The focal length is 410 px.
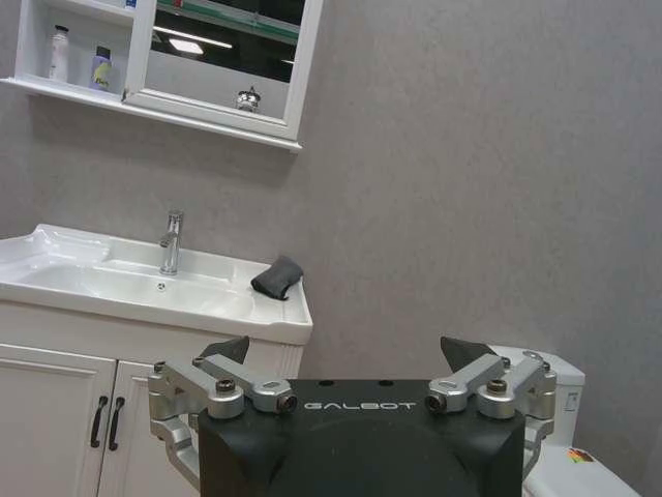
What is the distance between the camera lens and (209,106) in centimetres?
107.5

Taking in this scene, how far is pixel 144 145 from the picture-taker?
3.768 feet

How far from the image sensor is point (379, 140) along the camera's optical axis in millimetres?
1230

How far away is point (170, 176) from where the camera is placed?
3.845 ft

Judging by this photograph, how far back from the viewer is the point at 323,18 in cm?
115.1

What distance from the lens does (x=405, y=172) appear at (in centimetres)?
125.6

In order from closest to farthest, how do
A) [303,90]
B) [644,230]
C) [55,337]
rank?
[55,337] → [303,90] → [644,230]

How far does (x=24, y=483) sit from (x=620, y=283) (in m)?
1.798

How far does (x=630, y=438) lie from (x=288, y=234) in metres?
1.498

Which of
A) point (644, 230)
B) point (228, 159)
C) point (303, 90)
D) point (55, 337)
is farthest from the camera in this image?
point (644, 230)

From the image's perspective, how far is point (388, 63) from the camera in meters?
1.196

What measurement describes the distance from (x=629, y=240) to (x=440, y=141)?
782 millimetres

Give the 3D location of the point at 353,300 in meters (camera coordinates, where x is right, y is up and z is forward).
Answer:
(0.086, -0.158, 1.300)

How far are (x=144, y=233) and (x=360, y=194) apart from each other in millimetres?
657

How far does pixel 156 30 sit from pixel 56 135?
40.4cm

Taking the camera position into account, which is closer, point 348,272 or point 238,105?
point 238,105

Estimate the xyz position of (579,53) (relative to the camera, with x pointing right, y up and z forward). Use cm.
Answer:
(80.5, 62.9, 127.1)

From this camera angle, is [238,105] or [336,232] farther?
[336,232]

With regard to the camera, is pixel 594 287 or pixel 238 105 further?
pixel 594 287

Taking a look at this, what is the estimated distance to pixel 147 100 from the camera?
1.043 meters

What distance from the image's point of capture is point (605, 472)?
3.863ft

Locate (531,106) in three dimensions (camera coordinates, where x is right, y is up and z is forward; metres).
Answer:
(0.651, 0.462, 1.276)

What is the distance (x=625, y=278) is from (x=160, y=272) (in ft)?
5.105
